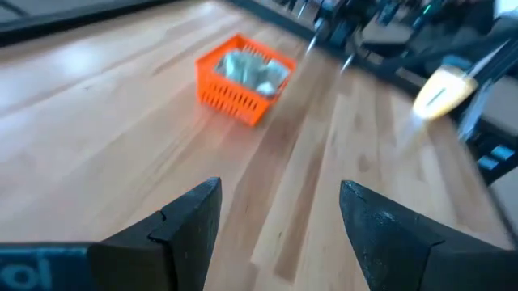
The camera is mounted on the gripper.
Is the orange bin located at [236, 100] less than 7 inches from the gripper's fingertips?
No
